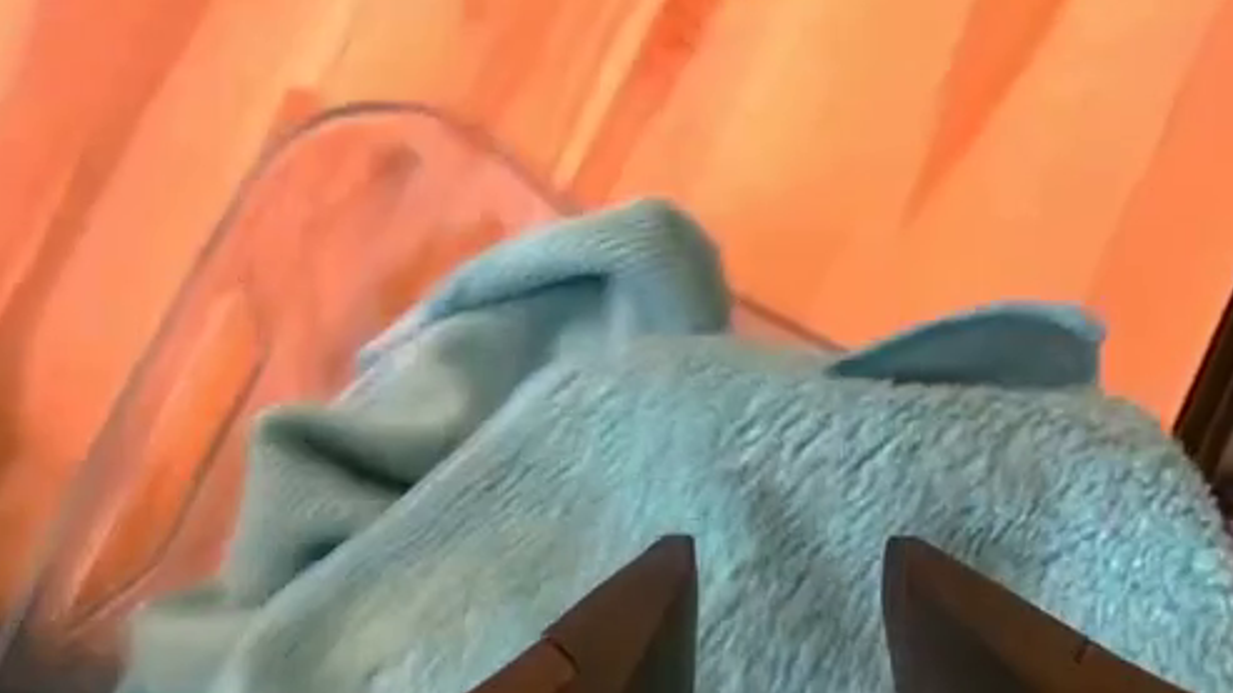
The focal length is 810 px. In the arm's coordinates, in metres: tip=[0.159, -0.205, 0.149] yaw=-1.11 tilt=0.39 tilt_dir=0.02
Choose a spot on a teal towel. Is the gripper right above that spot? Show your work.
Teal towel: at (746, 484)
Where the gripper would land: (746, 544)
Gap right in the picture: about 0.001 m
Gap up in the picture: about 0.011 m
Picture right, in the arm's axes = (cos(yaw), sin(yaw)) = (cos(-1.11), sin(-1.11)) = (0.445, -0.896)
Picture up, in the arm's axes = (-sin(yaw), cos(yaw)) = (0.896, 0.445)
Move = gap right * picture right + gap up * picture up = 0.001 * (0.445, -0.896) + 0.011 * (0.896, 0.445) = (0.010, 0.004) m
Goal = tip + move = (0.159, -0.205) + (0.010, 0.004) = (0.169, -0.201) m
Distance to move = sqrt(0.010^2 + 0.004^2) = 0.011 m
Lined up (within 0.02 m)? 0.011 < 0.02, so yes
